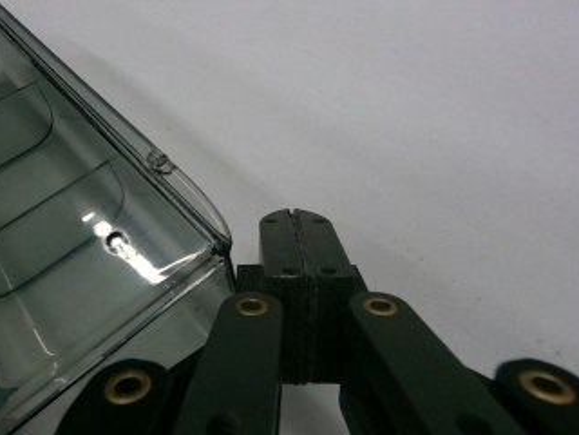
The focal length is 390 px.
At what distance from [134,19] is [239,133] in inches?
4.66

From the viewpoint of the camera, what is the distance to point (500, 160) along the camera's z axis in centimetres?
15.0

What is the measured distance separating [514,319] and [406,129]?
80 millimetres

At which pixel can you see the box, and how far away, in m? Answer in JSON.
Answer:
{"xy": [9, 236], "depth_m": 0.129}

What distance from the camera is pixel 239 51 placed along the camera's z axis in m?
0.195

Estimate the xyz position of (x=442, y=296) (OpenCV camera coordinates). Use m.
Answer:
(0.045, 0.023, 0.120)

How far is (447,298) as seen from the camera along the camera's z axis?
0.393ft

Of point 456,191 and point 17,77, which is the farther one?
point 17,77

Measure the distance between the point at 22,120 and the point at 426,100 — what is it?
0.181 m

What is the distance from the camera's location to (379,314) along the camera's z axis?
70 millimetres

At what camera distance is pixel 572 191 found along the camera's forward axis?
142 mm

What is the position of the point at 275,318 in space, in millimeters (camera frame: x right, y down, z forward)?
(-2, 17, 67)

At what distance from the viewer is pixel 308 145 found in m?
0.157

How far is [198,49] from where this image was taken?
0.197 metres

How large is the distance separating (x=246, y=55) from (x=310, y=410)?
0.162 meters

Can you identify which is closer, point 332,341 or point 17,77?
point 332,341

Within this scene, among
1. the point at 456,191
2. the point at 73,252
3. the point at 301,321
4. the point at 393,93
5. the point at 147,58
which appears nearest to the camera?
the point at 301,321

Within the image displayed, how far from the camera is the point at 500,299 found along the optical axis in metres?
0.120
